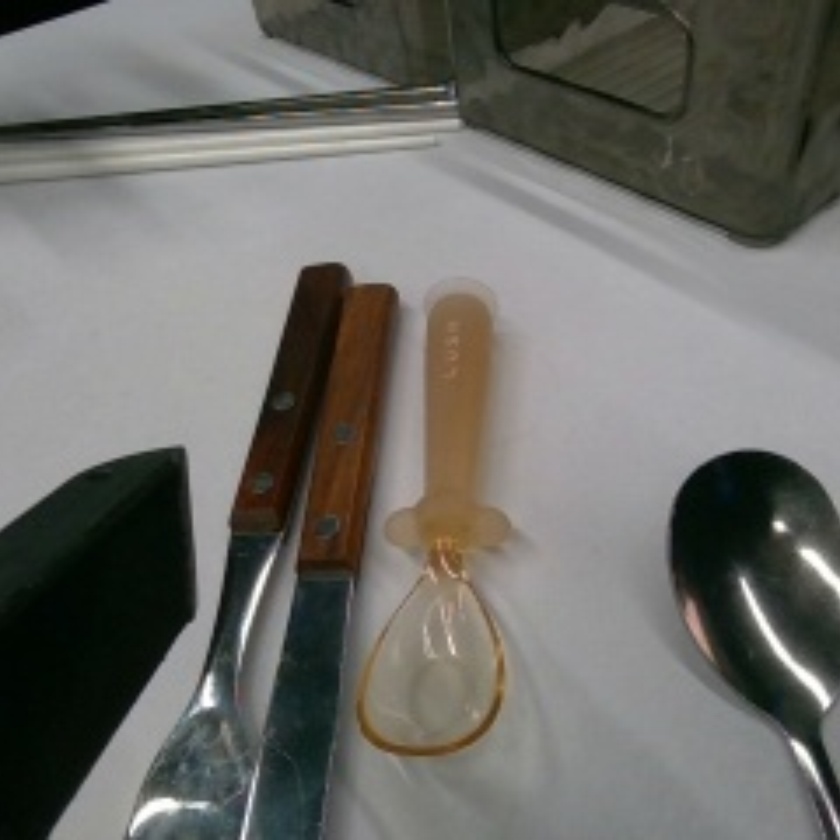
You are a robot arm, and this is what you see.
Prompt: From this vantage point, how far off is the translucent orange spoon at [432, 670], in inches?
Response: 5.8 in

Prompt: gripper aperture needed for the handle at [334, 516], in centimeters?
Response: 1.4 cm

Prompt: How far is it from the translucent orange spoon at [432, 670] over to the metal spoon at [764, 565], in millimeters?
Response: 66 mm

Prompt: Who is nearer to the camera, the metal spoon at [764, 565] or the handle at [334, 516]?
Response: the metal spoon

